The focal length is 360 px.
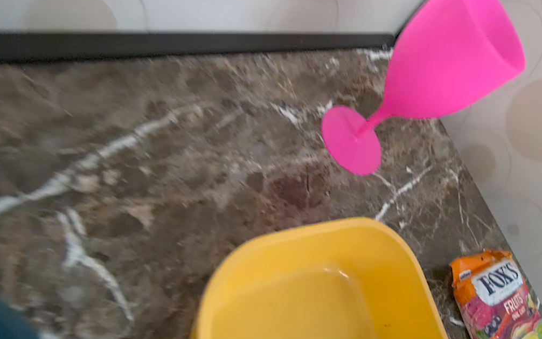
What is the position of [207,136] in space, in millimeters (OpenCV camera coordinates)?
(-45, -22, 301)

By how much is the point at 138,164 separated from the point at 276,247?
4.49 inches

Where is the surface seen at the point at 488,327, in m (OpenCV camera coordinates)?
(0.211, 0.143, 0.305)

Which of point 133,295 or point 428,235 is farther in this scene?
point 428,235

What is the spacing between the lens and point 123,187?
0.845 feet

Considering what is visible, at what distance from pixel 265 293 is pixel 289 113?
0.16m

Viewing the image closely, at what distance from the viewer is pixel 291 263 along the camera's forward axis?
253 millimetres

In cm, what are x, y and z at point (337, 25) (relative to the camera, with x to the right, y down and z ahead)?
(8.7, -16.7, 46.6)

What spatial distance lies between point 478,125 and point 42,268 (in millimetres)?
523

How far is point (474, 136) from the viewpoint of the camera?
0.51 m

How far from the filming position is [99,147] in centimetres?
26.4

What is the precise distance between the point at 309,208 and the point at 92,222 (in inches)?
6.01

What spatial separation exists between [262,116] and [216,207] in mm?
95

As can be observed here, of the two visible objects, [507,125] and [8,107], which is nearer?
[8,107]

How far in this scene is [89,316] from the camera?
217 mm

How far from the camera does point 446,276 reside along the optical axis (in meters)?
0.35

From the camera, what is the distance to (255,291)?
25.2cm

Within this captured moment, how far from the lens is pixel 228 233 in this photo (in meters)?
0.27

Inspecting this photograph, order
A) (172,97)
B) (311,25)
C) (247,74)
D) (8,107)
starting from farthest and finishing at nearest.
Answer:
(311,25)
(247,74)
(172,97)
(8,107)

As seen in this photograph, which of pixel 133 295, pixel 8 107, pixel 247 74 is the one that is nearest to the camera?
pixel 133 295

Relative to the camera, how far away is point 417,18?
0.868 feet

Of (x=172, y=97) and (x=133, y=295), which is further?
(x=172, y=97)

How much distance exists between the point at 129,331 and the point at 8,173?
104 millimetres
